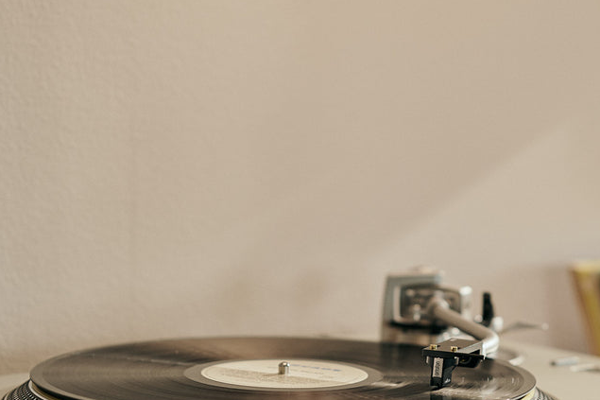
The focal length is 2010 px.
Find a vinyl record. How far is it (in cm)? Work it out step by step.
Location: (276, 380)
Edge pixels: (30, 376), (534, 385)
Size in the image = √((534 - 30)² + (385 - 376)²) = 504 px
Real size ≈ 30.8 cm
Depth = focal length · real size / size in the image = 2010 · 30.8 / 504 = 122.8 cm
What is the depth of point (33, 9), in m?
1.389
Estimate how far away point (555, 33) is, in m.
1.647
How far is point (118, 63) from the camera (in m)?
1.427
